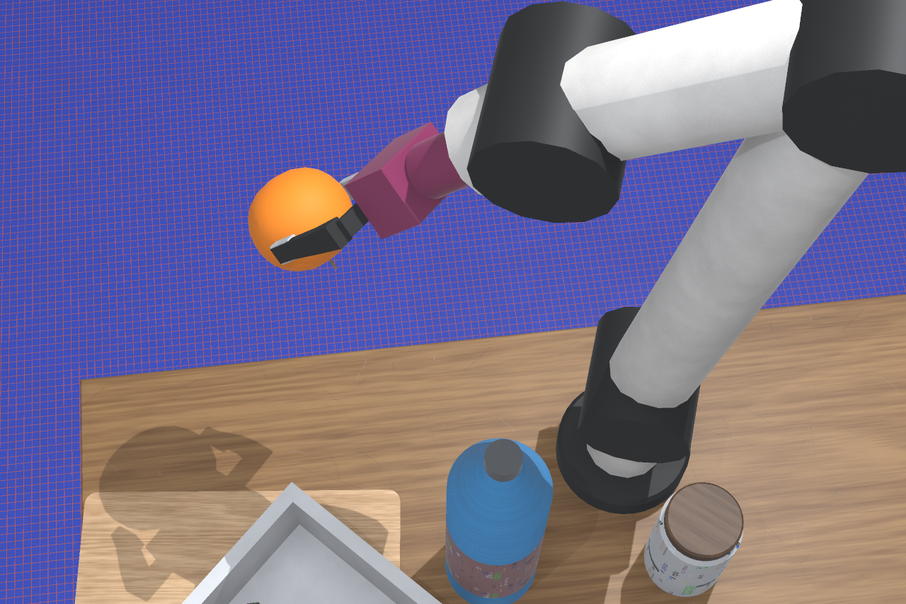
Q: closer to camera: the spot at (563, 42) or the jar at pixel (694, 539)?
A: the spot at (563, 42)
Q: closer to camera: the spot at (333, 552) or the spot at (714, 336)?
A: the spot at (714, 336)
Q: closer to camera: the bottle at pixel (495, 520) or the spot at (473, 76)?
A: the bottle at pixel (495, 520)
Q: Work out how far the spot at (500, 588) is from the camera's viewpoint. Use meters. A rough figure will do.
A: 1.3 m
Q: For this image, is the spot at (549, 363) less than 0.61 m away from the camera? (Y/N)
A: N
Q: Please tell me the depth of the spot at (317, 556) as seen from the camera. Use meters. A rough figure will do.
A: 1.4 m
